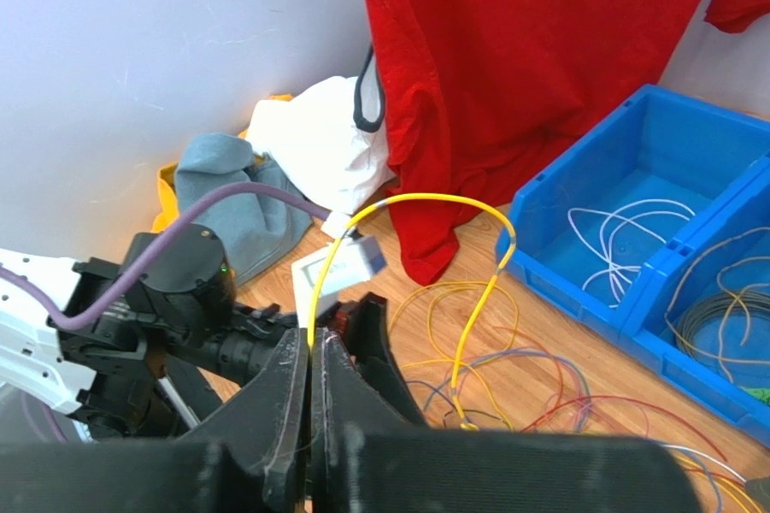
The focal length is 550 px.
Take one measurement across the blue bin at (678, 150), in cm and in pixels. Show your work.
Actual span ≈ 25.1 cm
Edge pixels: (541, 295), (712, 105)
Span in pixels = √((712 − 541)² + (295 − 105)²) = 256 px
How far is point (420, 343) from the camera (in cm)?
62.4
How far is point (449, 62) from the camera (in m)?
0.526
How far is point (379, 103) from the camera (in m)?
0.557
